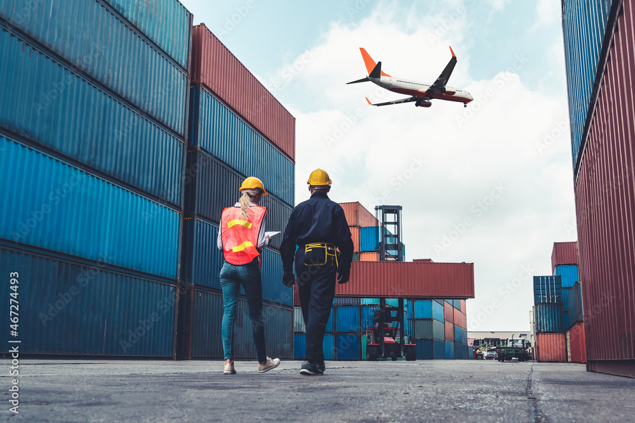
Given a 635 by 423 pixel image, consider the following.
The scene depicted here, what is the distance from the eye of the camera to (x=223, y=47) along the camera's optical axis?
21.1 metres

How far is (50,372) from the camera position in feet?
16.2

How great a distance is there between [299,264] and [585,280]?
6.44 metres

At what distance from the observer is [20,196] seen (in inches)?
468

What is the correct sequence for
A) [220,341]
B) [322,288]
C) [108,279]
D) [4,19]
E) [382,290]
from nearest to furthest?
[322,288] → [4,19] → [108,279] → [220,341] → [382,290]

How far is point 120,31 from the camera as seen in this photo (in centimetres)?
1580

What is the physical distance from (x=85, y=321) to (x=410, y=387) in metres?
11.5

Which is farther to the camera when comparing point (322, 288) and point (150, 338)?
point (150, 338)

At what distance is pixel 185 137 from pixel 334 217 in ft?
46.9

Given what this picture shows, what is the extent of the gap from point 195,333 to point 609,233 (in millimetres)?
13575

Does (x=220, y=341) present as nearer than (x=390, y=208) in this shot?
Yes

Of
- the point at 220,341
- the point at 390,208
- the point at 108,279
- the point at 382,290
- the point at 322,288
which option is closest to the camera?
the point at 322,288

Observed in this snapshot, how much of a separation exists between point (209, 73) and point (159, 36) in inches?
101

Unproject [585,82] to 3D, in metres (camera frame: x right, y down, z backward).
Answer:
(4.07, -1.96, -8.31)

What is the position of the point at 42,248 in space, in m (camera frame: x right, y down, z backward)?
(-6.16, 0.83, -12.29)

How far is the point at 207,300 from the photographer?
18.3 metres

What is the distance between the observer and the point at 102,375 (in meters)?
4.68

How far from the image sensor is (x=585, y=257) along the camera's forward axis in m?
9.23

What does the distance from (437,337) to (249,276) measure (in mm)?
45867

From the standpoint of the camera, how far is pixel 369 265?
29.1 metres

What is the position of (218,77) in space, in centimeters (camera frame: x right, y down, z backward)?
(-371, -505, -2058)

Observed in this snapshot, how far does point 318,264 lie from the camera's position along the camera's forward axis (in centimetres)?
498

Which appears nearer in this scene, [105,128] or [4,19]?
[4,19]
